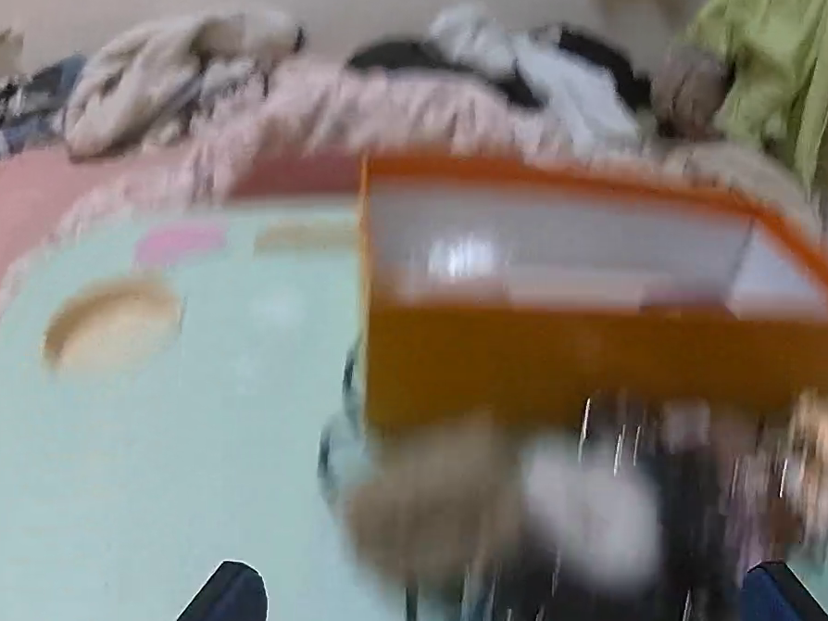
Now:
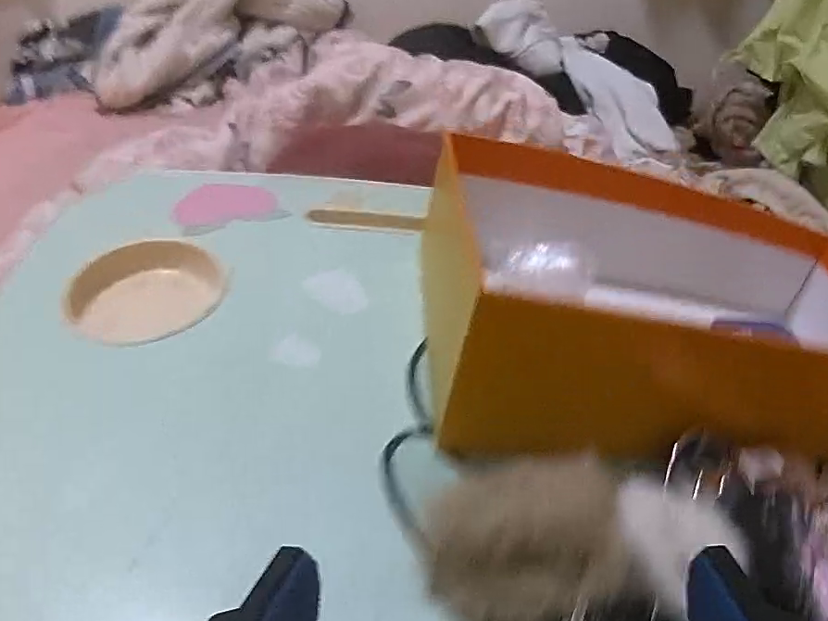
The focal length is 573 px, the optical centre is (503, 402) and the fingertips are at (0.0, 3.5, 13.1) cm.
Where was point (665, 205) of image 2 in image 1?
[588, 196]
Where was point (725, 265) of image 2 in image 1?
[657, 245]
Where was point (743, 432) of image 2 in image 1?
[663, 401]
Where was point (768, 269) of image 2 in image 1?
[702, 244]
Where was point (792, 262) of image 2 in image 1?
[725, 236]
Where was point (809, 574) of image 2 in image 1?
[738, 528]
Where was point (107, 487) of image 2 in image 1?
[84, 512]
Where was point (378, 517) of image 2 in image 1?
[315, 513]
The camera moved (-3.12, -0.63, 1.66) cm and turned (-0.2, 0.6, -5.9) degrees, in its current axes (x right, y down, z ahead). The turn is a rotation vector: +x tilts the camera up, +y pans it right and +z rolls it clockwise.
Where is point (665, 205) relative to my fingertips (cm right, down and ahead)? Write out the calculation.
Match in image 1: (588, 196)
Lens distortion: too large to triangulate
Depth by eye: about 26.5 cm
Right of the camera: about 8.0 cm
Down from the camera: about -9.8 cm
From the fingertips = (right, down, depth) - fingertips = (8.0, -9.8, 26.5) - (0.0, 3.5, 13.1) = (8.0, -13.3, 13.4) cm
Between the fingers? no
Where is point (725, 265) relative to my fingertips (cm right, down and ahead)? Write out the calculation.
Match in image 1: (657, 245)
Lens distortion: too large to triangulate
Depth by eye: about 29.2 cm
Right of the camera: about 12.2 cm
Down from the camera: about -7.5 cm
From the fingertips = (right, down, depth) - fingertips = (12.2, -7.5, 29.2) - (0.0, 3.5, 13.1) = (12.2, -11.0, 16.1) cm
Between the fingers? no
